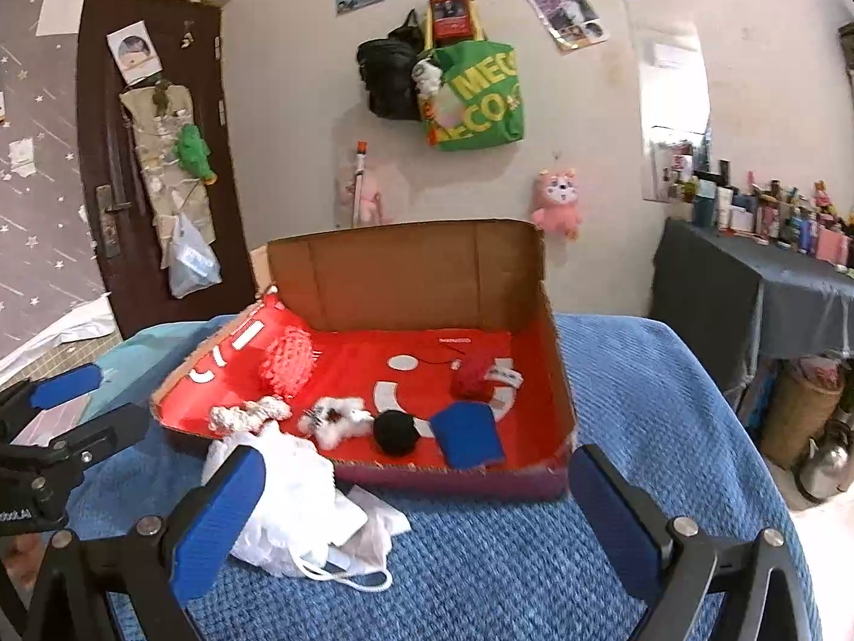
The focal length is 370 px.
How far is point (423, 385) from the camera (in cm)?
36.6
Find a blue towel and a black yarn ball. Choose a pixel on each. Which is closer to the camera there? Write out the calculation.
Blue towel: at (506, 604), depth ≈ 16.5 cm
Black yarn ball: at (396, 433), depth ≈ 27.0 cm
Depths: 16.5 < 27.0
Answer: blue towel
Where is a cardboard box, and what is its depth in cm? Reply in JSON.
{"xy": [426, 292], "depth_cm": 44.5}
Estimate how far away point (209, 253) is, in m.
1.224
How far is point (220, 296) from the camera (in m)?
1.486
